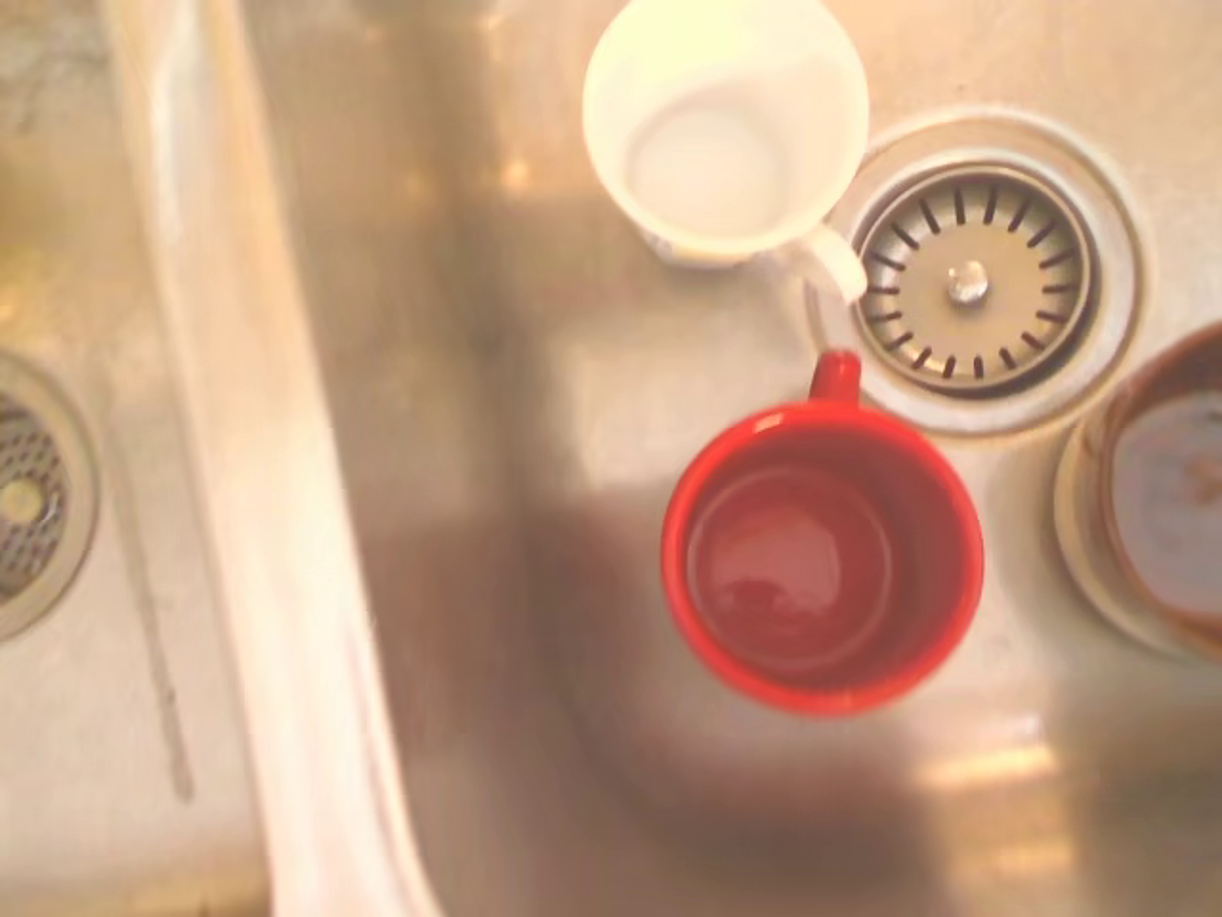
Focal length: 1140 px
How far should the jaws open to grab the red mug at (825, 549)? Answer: 3.6in
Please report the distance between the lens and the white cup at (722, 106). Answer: 15.9in
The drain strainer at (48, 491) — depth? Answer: 17.6in
